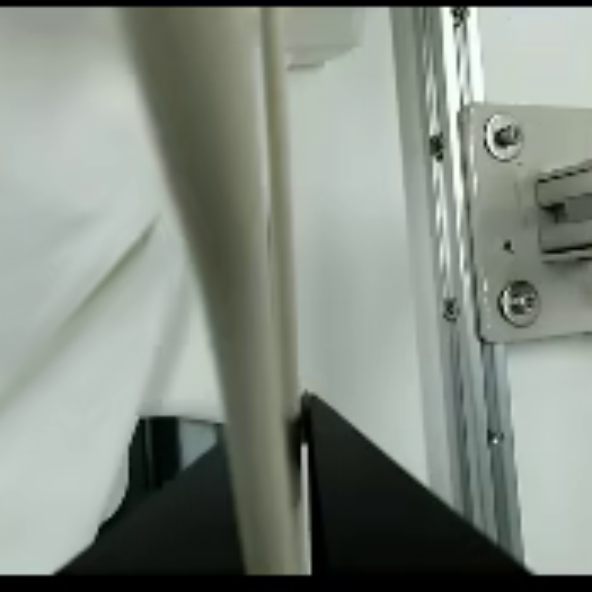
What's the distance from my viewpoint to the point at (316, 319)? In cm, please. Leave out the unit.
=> 32.5
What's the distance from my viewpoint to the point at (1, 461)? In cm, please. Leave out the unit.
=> 26.1
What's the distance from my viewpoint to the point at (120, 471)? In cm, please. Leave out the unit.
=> 27.6
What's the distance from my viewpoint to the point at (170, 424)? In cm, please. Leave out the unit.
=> 29.4
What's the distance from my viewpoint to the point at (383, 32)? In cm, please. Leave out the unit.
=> 34.9
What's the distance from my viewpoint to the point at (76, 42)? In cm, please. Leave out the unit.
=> 28.5
